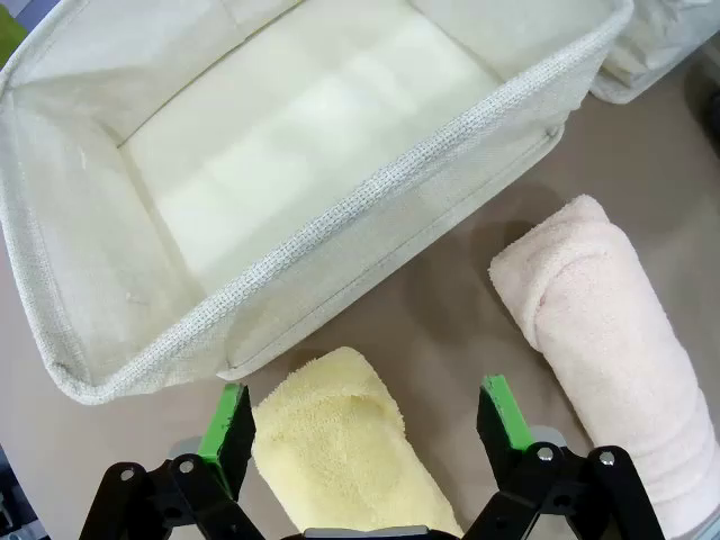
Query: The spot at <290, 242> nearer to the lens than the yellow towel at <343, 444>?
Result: Yes
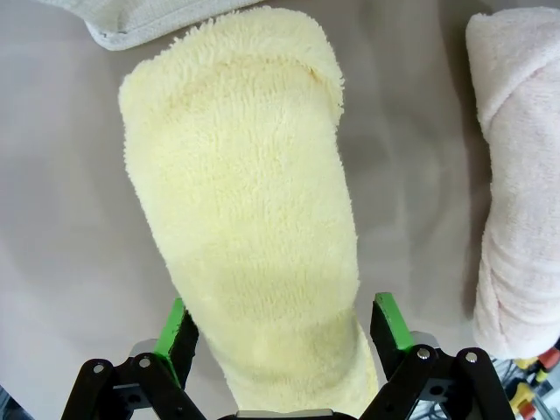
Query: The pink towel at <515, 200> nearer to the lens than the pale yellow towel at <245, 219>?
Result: No
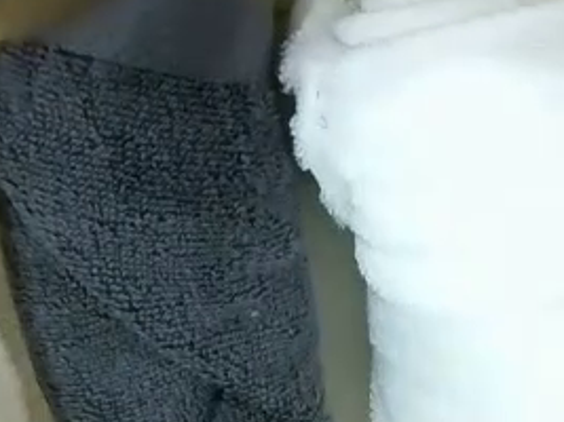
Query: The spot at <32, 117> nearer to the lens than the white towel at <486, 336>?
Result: Yes
